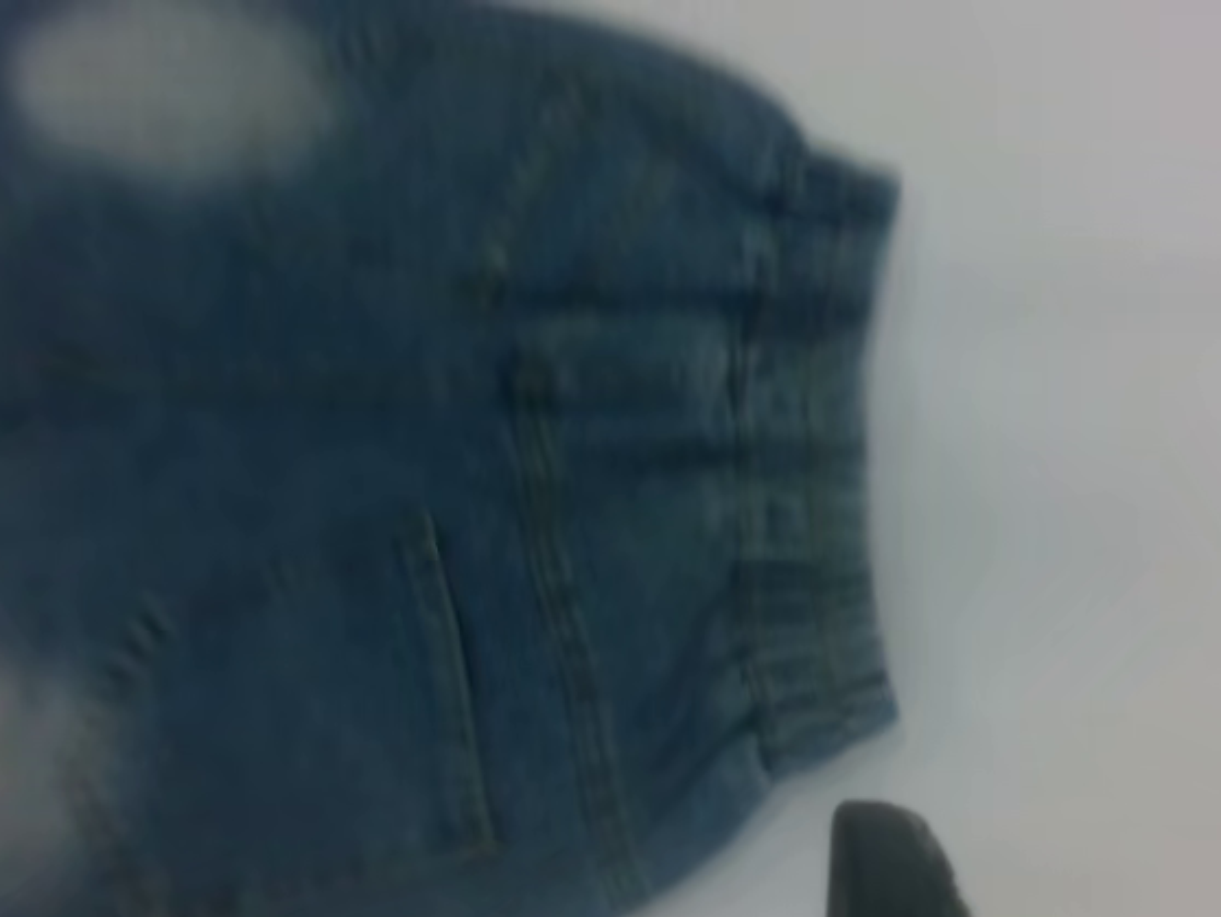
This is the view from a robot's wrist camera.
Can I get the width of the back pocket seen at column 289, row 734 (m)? 0.128 meters
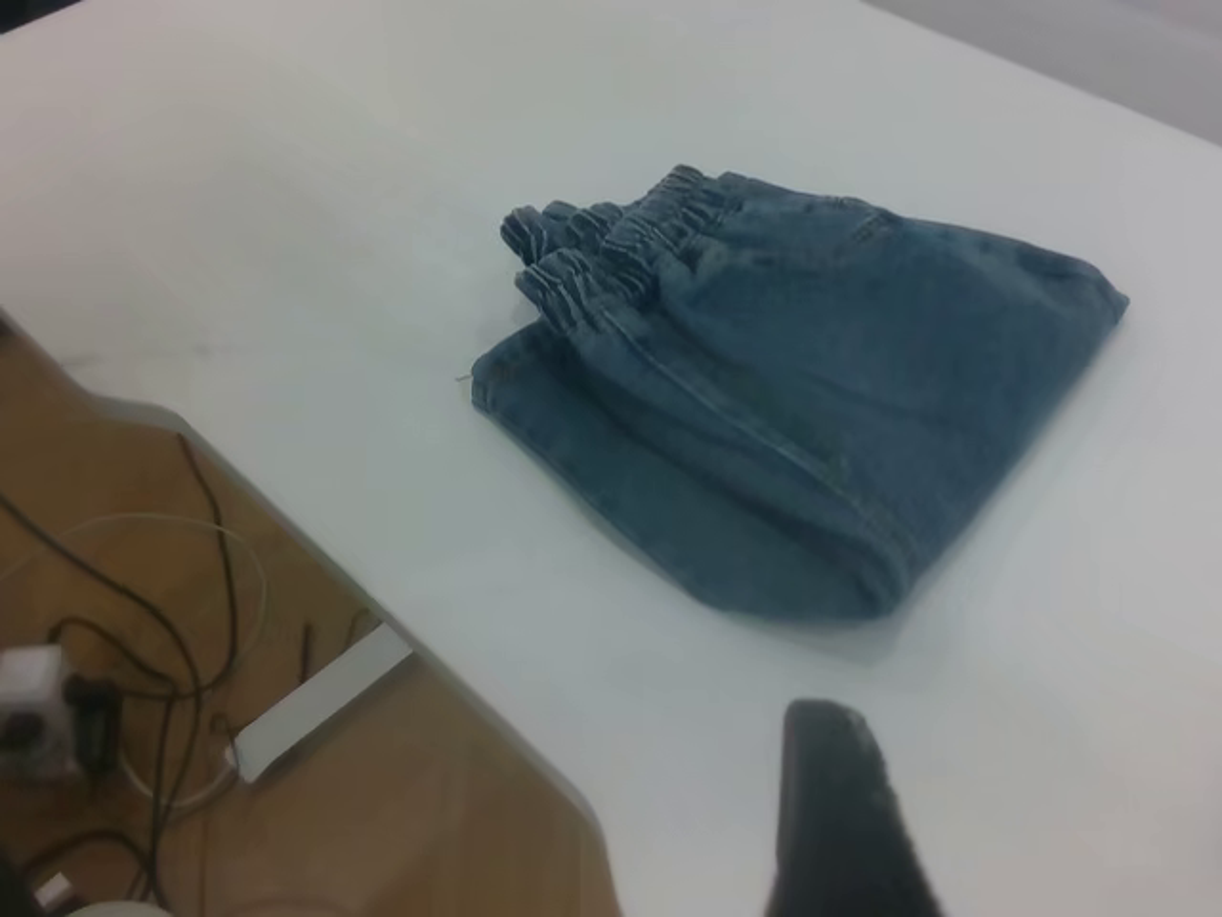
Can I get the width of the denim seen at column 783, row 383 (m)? 0.253 meters
